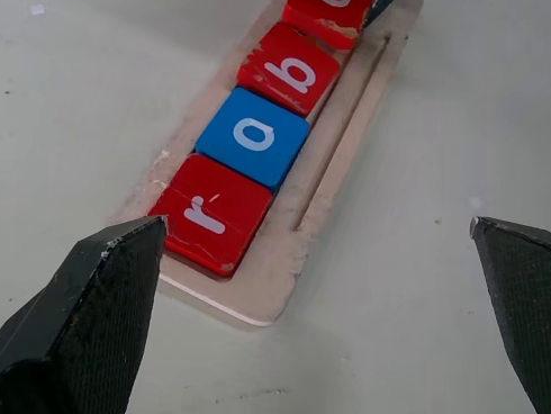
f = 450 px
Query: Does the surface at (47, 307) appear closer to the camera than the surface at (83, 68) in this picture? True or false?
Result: True
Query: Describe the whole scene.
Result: A worn, pale wooden holder lies on a light grey surface, with red and blue letter tiles lined up along it. The tiles fully in view carry the white letters r, a and b, and more are partly cut off at the top. Dark gripper fingers show at the left and right edges.
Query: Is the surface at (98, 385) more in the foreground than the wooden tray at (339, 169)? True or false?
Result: True
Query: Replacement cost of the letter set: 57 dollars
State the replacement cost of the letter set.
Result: The replacement cost of the letter set is 57 dollars.
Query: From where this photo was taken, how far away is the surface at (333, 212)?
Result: The camera is 154 mm from the surface at (333, 212).
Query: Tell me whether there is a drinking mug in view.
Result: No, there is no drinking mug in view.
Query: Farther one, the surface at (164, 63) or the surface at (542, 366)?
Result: I think the surface at (164, 63).
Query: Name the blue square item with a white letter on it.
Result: A letter tile
